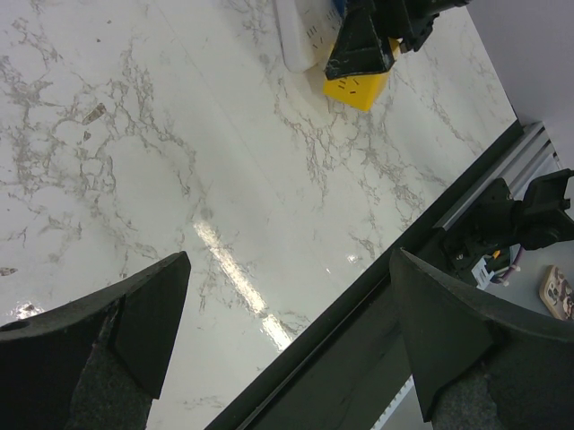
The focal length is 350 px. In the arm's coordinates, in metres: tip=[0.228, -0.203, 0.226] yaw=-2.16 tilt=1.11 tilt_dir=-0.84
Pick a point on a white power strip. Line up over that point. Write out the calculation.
White power strip: at (309, 22)
Spot straight below the gripper: (190, 270)
Gap right in the picture ≈ 0.109 m
Gap up in the picture ≈ 0.276 m
Picture right, in the arm's axes = (cos(yaw), sin(yaw)) = (cos(-2.16), sin(-2.16)) = (-0.556, -0.831)
Picture up, in the arm's axes = (-sin(yaw), cos(yaw)) = (0.831, -0.556)
Move = gap right × picture right + gap up × picture up = 0.109 × (-0.556, -0.831) + 0.276 × (0.831, -0.556) = (0.169, -0.244) m
Target = tip + move = (0.228, -0.203) + (0.169, -0.244) = (0.397, -0.447) m
Length of the move = √(0.169² + (-0.244)²) = 0.297 m
Lined up before the move (within 0.02 m)? 0.297 ≥ 0.02, so no
